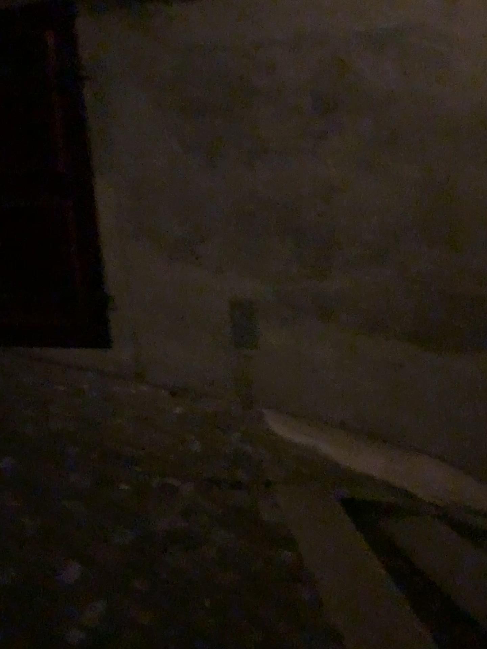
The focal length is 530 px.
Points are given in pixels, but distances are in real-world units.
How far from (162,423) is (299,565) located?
1226mm

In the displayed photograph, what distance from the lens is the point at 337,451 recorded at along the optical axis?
2877 millimetres

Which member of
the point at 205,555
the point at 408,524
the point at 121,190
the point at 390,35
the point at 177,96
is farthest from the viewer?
the point at 121,190

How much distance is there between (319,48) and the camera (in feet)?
8.71

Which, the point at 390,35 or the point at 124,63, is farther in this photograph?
the point at 124,63

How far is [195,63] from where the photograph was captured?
281 cm

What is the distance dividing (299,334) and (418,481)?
1.02 meters

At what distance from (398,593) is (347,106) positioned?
2.21 m

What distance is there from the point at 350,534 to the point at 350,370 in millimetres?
1087

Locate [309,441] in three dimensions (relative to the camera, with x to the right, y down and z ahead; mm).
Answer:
(371, 685, 2924)

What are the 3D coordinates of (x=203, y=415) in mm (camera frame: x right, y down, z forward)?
(-228, 570, 3059)

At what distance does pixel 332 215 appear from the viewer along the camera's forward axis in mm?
2850

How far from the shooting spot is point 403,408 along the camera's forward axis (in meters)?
3.03

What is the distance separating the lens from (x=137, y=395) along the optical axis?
3139mm

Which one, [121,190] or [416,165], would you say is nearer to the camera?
[416,165]

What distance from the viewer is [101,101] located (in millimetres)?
2967

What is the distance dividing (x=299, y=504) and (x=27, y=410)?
147 centimetres

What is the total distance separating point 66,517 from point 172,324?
140 centimetres

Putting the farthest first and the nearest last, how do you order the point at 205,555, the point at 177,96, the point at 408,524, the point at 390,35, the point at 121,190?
the point at 121,190 → the point at 177,96 → the point at 390,35 → the point at 408,524 → the point at 205,555

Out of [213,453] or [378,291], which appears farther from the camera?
[378,291]

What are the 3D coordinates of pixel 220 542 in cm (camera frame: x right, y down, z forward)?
(-8, 85, 199)

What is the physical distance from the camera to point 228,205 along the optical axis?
2.96 m

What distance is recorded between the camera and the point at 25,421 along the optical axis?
2645 mm
